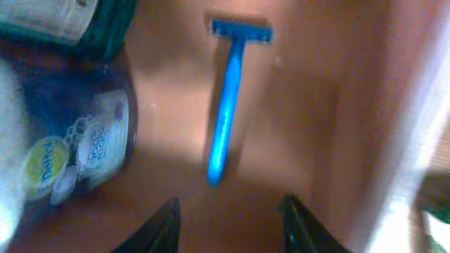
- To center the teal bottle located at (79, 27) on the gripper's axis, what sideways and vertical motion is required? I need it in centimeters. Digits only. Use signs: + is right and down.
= (-8.2, -6.8)
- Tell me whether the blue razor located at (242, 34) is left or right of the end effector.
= right
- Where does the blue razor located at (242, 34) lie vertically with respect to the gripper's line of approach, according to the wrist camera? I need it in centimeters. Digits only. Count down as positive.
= -6.3
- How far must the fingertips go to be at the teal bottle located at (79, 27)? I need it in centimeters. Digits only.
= 12.7
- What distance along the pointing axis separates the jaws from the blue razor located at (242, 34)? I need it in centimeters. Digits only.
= 9.6
